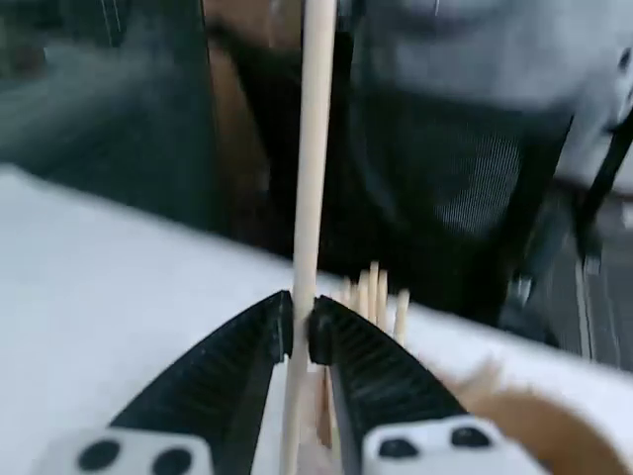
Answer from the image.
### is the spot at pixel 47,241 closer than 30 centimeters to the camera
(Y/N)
N.

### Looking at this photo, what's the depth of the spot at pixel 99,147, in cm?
80 centimeters.

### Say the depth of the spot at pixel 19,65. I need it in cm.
82 centimeters or so.

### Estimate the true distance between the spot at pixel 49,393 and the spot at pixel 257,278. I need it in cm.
About 20 centimeters.

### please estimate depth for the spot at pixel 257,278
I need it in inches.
I'd estimate 18 inches.

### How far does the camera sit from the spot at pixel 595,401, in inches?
Close to 15 inches.

